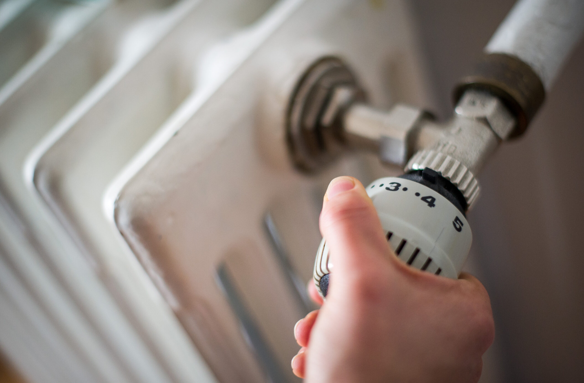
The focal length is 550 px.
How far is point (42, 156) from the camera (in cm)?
31.9
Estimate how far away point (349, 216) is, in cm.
20.1
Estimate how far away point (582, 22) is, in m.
0.299
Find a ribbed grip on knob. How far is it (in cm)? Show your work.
Pixel: (447, 172)
Edges: (416, 153), (479, 191)
Apparent span = √((479 − 416)² + (191 − 153)²) = 74 px
Actual span ≈ 3.1 cm
Distance = focal length × actual span / apparent span = 550 × 3.1 / 74 = 23.0 cm
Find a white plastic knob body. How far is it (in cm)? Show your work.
Pixel: (414, 228)
Edges: (323, 239), (470, 229)
Apparent span = √((470 − 323)² + (239 − 229)²) = 147 px
Actual span ≈ 5.6 cm
Distance = focal length × actual span / apparent span = 550 × 5.6 / 147 = 21.0 cm
